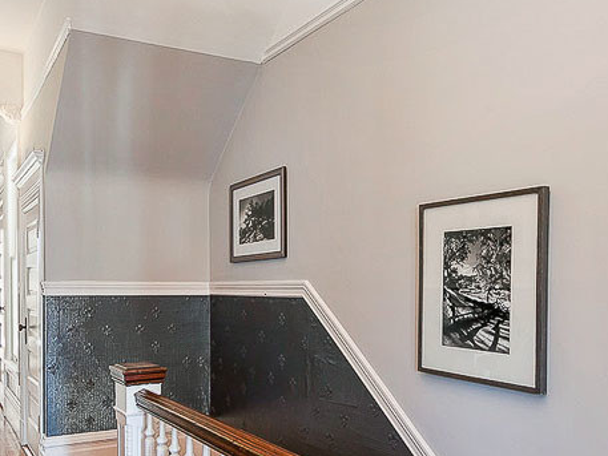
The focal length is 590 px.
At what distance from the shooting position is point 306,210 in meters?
2.91

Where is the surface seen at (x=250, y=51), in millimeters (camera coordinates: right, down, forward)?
(-300, -938, 3311)

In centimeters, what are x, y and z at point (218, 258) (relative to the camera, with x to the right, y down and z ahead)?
(-56, 20, 379)

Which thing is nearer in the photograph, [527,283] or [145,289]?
[527,283]

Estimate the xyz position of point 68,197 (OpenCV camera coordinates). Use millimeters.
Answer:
(-1451, -186, 3573)

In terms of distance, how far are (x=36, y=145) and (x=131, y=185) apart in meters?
0.67

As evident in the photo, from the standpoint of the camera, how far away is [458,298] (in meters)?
2.05

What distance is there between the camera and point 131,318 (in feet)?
12.2

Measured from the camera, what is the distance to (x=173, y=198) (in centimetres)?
386

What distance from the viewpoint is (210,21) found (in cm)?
310

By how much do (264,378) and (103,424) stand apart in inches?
47.9

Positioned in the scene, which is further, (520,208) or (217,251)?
(217,251)

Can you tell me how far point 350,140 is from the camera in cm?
263

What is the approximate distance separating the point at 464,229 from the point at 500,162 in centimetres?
23

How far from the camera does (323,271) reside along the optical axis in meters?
2.76

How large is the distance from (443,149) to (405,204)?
0.25 m

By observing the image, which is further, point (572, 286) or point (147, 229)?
point (147, 229)

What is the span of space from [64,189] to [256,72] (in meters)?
1.35

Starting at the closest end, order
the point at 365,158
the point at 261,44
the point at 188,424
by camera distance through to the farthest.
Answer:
1. the point at 188,424
2. the point at 365,158
3. the point at 261,44

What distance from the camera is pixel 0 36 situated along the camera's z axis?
4.05m

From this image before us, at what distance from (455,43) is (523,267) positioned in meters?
0.82

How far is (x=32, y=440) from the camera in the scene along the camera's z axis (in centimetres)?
380

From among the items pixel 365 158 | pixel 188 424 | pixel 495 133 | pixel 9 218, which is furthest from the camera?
pixel 9 218
